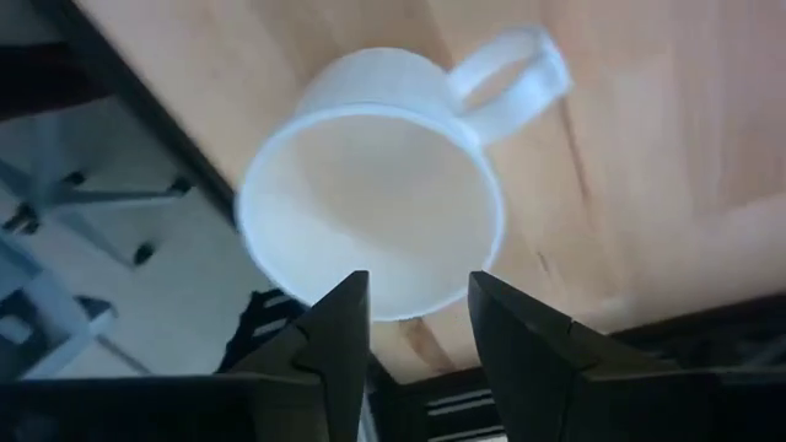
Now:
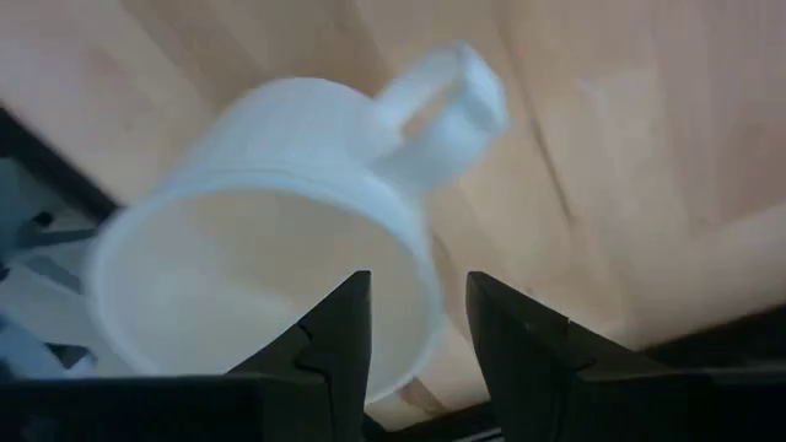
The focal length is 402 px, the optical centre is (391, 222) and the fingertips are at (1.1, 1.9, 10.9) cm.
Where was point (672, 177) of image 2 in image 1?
[681, 163]
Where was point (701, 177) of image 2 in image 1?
[707, 166]
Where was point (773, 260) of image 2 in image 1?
[767, 250]
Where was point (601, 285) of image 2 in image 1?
[607, 260]
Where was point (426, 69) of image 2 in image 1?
[498, 45]
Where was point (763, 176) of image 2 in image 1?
[763, 170]
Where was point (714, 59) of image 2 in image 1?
[724, 59]
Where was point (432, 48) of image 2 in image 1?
[486, 34]
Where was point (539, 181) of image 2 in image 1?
[562, 156]
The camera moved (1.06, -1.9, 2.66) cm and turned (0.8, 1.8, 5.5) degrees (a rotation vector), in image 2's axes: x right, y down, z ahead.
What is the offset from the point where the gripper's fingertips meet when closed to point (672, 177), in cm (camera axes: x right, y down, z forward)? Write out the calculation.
In image 1: (681, 163)
Lens distortion: small
With the camera's turn undone = (681, 163) rotated by (-0.8, -1.8, -5.5) degrees = (655, 144)
Parallax in y = 144 - 177 = -33 px
Pixels from centre = 144 - 222 = -78 px
Depth = (focal length × move down - pixels from centre × move ahead) / parallax = (402 × (-1.9) - (-78) × 2.66) / (-33) = (-763.8 - (-207.48)) / (-33) = -556.32 / (-33) = 16.9 cm
Right of the camera ≈ 12.0 cm
Down from the camera ≈ -1.9 cm
Offset = (right, down, depth) - fingertips = (12.0, -1.9, 16.9) - (1.1, 1.9, 10.9) = (10.9, -3.8, 6.0) cm
Between the fingers? no
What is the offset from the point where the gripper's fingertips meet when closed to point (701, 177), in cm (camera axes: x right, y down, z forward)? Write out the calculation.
In image 1: (707, 166)
Lens distortion: small
With the camera's turn undone = (707, 166) rotated by (-0.8, -1.8, -5.5) degrees = (680, 144)
Parallax in y = 144 - 177 = -33 px
Pixels from centre = 144 - 222 = -78 px
Depth = (focal length × move down - pixels from centre × move ahead) / parallax = (402 × (-1.9) - (-78) × 2.66) / (-33) = (-763.8 - (-207.48)) / (-33) = -556.32 / (-33) = 16.9 cm
Right of the camera ≈ 13.3 cm
Down from the camera ≈ -1.9 cm
Offset = (right, down, depth) - fingertips = (13.3, -1.9, 16.9) - (1.1, 1.9, 10.9) = (12.2, -3.8, 6.0) cm
Between the fingers? no
